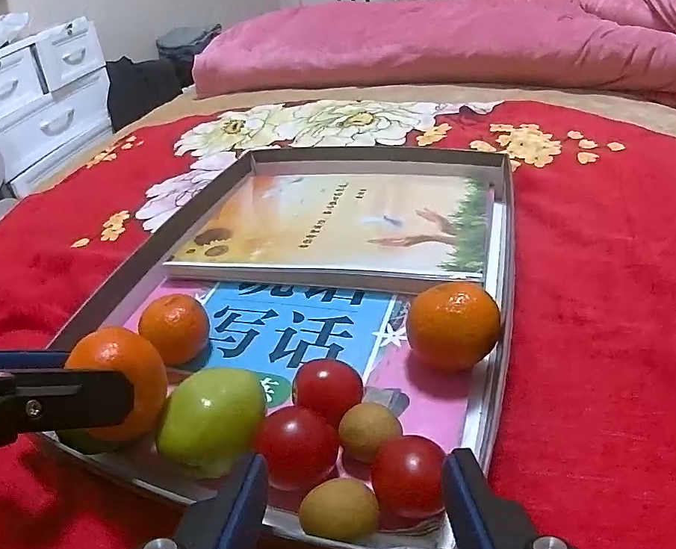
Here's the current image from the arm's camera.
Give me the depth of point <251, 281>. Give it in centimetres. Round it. 28 cm
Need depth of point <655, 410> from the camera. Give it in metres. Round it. 0.16 m
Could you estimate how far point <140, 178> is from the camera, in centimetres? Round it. 46 cm
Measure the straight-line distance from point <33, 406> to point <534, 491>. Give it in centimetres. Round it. 17 cm
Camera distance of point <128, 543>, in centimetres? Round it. 15 cm
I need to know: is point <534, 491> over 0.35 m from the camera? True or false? false
